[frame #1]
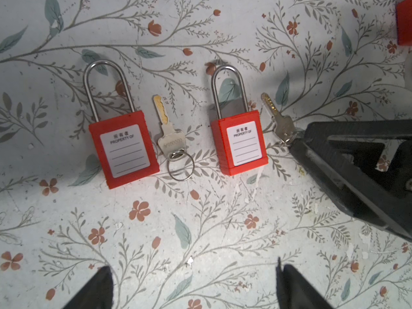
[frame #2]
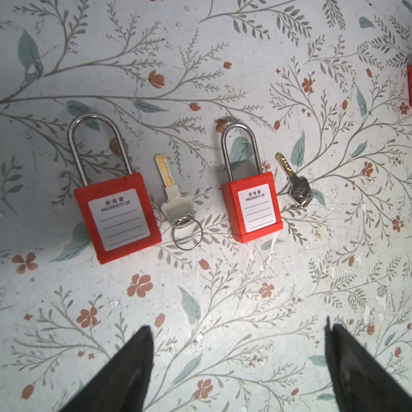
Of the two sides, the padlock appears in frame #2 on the left.
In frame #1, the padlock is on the left.
